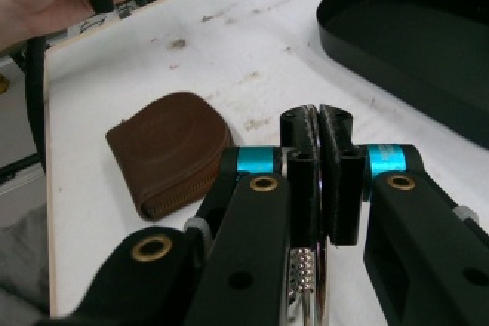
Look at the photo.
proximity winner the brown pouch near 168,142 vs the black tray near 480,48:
brown pouch
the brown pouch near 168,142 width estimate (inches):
3.2
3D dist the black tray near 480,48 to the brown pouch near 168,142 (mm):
277
